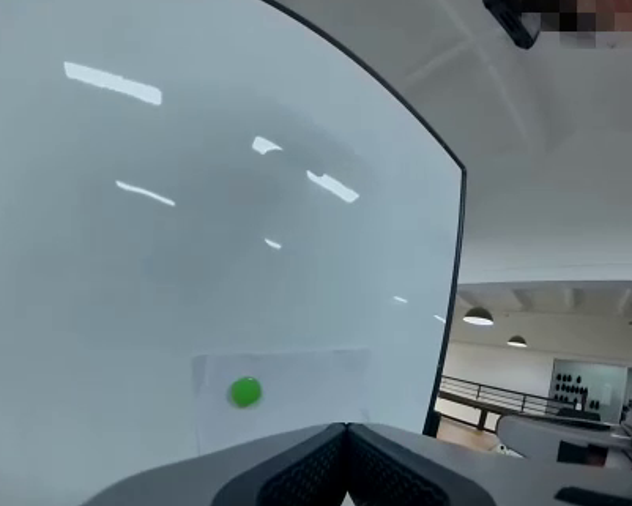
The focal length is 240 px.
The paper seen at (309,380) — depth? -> About 249 mm.
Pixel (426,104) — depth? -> About 2240 mm.
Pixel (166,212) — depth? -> About 214 mm.
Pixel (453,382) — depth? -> About 4933 mm.
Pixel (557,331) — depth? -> About 3514 mm.
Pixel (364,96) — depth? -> About 374 mm.
